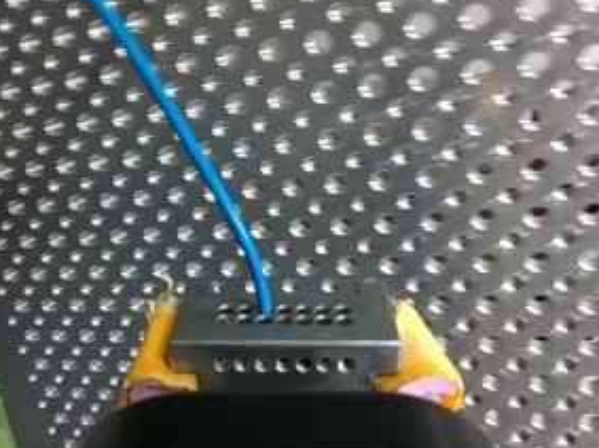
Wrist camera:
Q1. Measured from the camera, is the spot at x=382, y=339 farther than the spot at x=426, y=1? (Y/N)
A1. N

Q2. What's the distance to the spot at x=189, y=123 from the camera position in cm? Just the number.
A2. 29.1

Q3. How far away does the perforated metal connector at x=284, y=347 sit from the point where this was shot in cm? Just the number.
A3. 11.0

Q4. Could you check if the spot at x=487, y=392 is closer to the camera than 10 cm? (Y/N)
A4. N

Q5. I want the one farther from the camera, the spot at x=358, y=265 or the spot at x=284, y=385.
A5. spot at x=358, y=265

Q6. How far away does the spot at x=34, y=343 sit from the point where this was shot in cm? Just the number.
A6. 37.7

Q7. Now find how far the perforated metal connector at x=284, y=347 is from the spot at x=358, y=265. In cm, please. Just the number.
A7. 18.5

